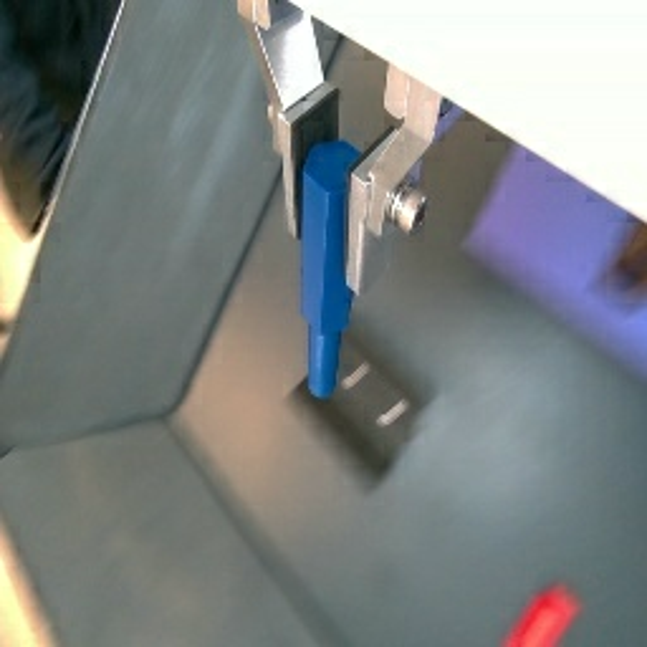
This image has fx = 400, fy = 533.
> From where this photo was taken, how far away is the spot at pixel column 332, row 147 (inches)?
It's roughly 5.3 in from the lens.
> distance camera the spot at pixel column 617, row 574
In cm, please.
The spot at pixel column 617, row 574 sits about 33.6 cm away.
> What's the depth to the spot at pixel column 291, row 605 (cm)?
I'd say 45.6 cm.
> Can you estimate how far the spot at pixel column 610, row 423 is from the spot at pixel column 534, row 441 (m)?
About 0.062 m apart.
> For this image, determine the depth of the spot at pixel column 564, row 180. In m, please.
0.323 m from the camera.
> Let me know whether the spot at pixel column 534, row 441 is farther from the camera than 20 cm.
Yes
